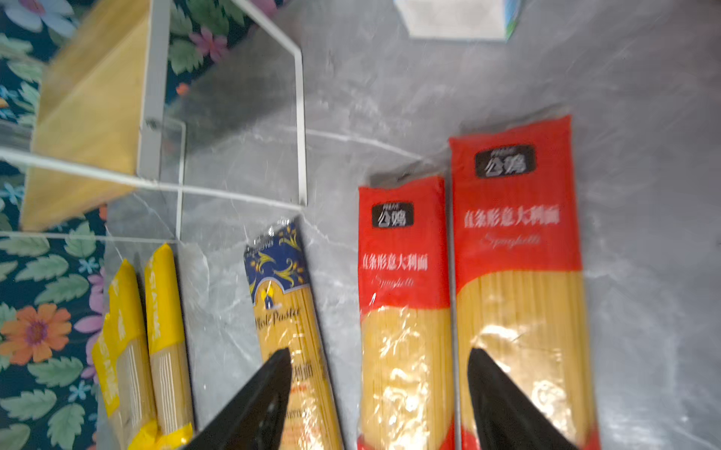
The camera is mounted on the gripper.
How far away from the viewer does point (240, 73) sit? Somewhere near 408 mm.
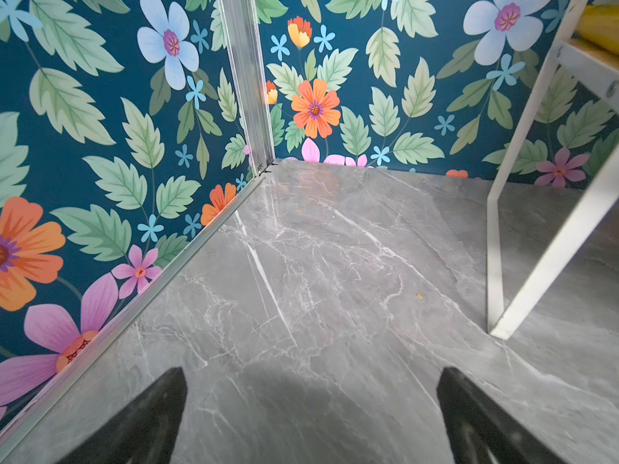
How far away from the viewer does point (427, 350) sit? Somewhere near 195 mm.
